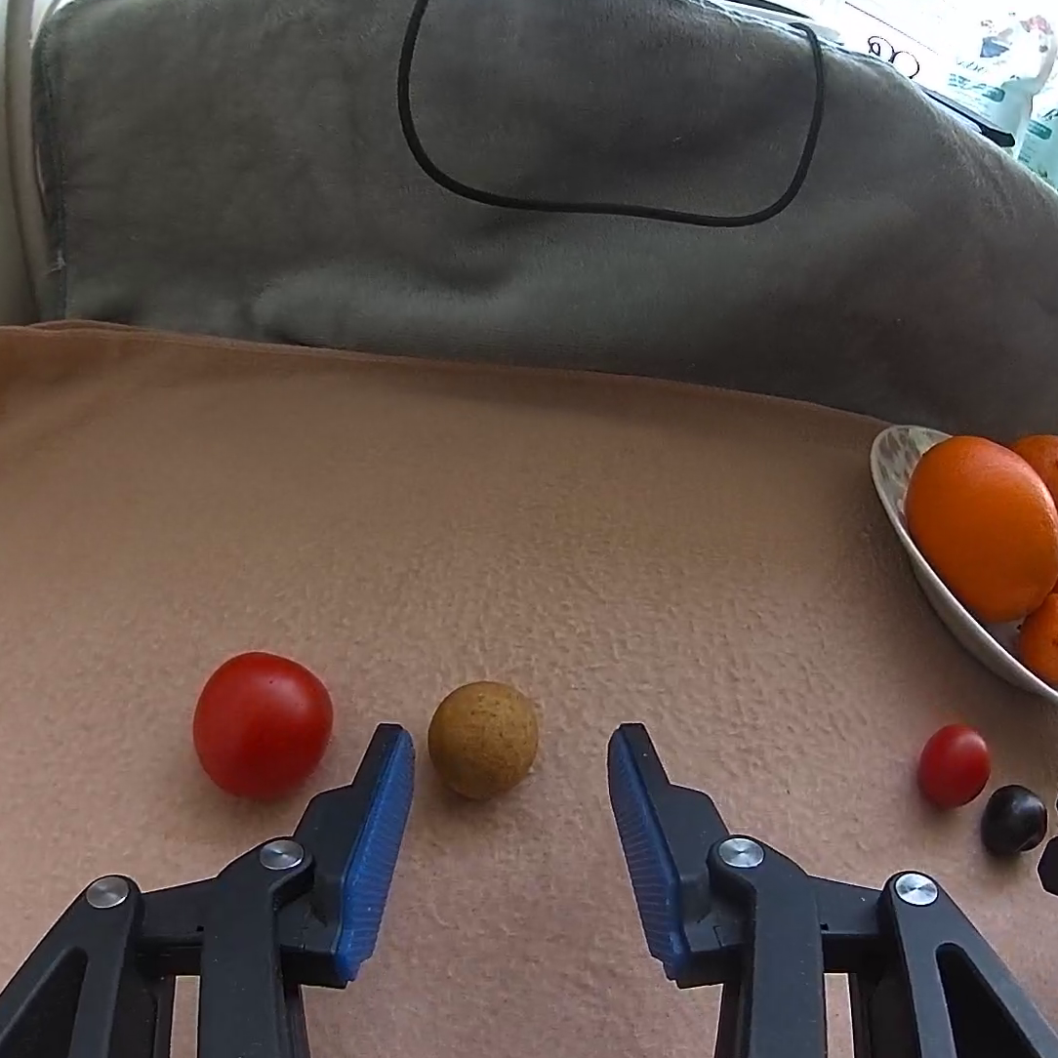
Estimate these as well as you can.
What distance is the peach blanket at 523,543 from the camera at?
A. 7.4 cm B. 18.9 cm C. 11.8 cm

B

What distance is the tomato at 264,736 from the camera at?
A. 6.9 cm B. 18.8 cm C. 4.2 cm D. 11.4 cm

D

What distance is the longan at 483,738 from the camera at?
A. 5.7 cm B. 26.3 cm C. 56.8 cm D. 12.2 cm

D

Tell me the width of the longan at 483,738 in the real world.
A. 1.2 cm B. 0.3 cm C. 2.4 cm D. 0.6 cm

C

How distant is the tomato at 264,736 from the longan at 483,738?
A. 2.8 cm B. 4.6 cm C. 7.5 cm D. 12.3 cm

B

